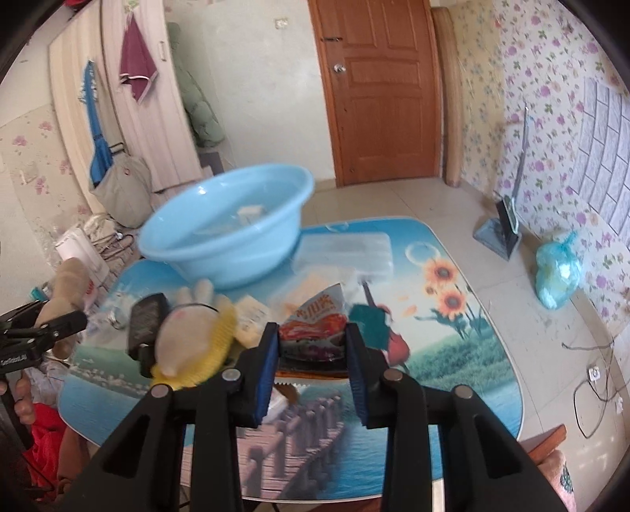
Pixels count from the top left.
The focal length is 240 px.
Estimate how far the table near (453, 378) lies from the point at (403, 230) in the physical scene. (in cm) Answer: 22.7 cm
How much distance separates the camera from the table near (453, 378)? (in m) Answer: I'd say 0.164 m.
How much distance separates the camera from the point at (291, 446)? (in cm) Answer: 14.7 cm or so.
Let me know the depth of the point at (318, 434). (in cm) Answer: Estimated at 15.2 cm.
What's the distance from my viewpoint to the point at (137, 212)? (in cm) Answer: Roughly 79.7 cm.
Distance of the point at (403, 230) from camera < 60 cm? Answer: Yep
